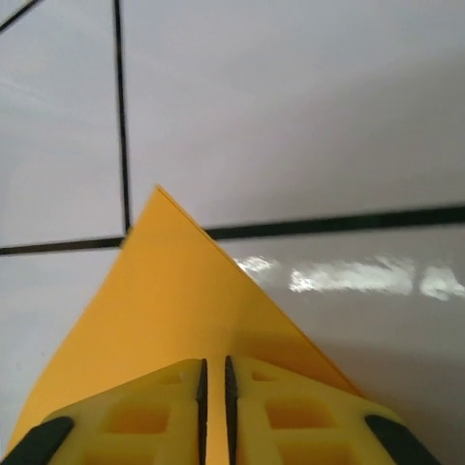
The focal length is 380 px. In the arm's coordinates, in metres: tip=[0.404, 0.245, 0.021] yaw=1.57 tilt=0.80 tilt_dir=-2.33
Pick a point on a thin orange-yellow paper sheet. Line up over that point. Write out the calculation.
Thin orange-yellow paper sheet: at (173, 300)
Spot straight below the gripper: (234, 370)
Error right in the picture ≈ -0.020 m
Error up in the picture ≈ 0.017 m
Picture right, in the arm's axes = (cos(yaw), sin(yaw)) = (cos(1.57), sin(1.57)) = (0.001, 1.000)
Picture up, in the arm's axes = (-sin(yaw), cos(yaw)) = (-1.000, 0.001)
Move = error right * picture right + error up * picture up = -0.020 * (0.001, 1.000) + 0.017 * (-1.000, 0.001) = (-0.017, -0.020) m
Target = tip + move = (0.404, 0.245) + (-0.017, -0.020) = (0.387, 0.225) m
Distance to move = sqrt((-0.017)^2 + (-0.020)^2) = 0.026 m
Lined up before moving (within 0.02 m)? 0.026 >= 0.02, so no
